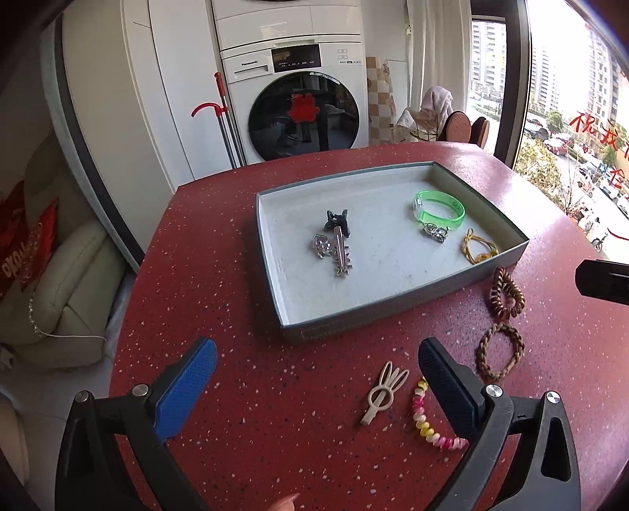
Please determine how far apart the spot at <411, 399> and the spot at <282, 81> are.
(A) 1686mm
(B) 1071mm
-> (B) 1071mm
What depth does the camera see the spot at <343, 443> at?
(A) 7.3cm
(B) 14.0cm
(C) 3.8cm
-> (B) 14.0cm
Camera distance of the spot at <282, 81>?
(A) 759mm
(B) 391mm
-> (A) 759mm
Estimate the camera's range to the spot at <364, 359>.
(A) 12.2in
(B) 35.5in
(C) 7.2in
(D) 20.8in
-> (C) 7.2in
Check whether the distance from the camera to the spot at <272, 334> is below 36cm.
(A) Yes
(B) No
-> (A) Yes
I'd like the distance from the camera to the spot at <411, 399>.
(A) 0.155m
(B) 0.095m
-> (A) 0.155m
